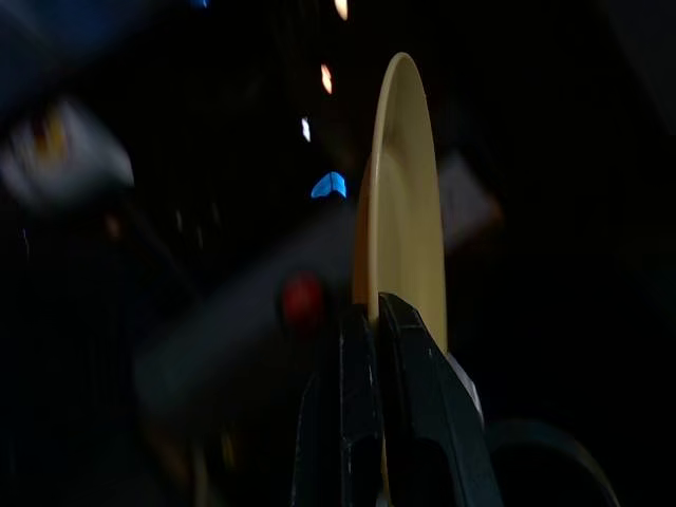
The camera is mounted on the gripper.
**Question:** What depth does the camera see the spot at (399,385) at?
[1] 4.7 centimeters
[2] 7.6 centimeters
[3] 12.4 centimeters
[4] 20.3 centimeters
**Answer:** 2

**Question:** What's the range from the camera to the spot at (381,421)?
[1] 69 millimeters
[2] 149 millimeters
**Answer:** 1

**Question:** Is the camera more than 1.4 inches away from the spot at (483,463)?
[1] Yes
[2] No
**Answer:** 1

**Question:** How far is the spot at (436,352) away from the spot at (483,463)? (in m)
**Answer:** 0.022 meters

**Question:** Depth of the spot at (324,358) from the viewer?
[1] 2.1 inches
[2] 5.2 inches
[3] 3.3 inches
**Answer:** 3

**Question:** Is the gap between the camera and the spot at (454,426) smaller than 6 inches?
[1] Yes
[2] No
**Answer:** 1

